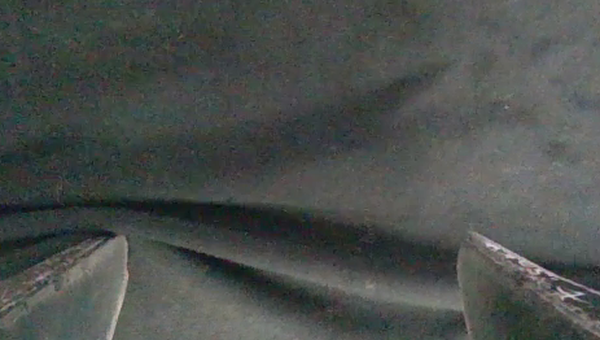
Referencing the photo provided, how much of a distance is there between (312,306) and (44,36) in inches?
4.15

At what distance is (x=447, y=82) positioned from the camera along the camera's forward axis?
0.151 metres

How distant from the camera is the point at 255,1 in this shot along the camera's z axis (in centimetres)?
12.9

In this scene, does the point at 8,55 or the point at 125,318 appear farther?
the point at 125,318

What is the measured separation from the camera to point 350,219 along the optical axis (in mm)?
161

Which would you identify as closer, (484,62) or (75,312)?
(75,312)

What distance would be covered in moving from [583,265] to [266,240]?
4.63 inches

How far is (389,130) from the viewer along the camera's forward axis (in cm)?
15.2

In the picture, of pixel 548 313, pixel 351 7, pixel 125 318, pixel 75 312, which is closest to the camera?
pixel 548 313

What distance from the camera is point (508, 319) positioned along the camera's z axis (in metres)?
0.110

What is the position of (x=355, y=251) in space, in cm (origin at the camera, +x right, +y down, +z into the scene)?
(1.6, 2.4, 16.6)

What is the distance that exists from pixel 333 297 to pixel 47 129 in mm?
94

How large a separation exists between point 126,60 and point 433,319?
12.8 centimetres

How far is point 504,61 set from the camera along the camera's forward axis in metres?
0.153

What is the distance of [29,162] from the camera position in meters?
0.131

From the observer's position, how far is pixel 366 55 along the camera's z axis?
141 millimetres

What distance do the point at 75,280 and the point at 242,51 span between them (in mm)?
63

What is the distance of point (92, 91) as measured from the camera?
128mm

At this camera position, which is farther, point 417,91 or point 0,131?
point 417,91

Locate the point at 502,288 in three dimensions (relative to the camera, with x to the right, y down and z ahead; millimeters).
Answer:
(41, 24, 114)

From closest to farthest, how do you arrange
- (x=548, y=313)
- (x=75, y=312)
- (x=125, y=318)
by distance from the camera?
(x=548, y=313), (x=75, y=312), (x=125, y=318)

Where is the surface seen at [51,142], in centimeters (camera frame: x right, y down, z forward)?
(-5.9, -0.7, 13.0)

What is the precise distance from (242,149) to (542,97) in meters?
0.088
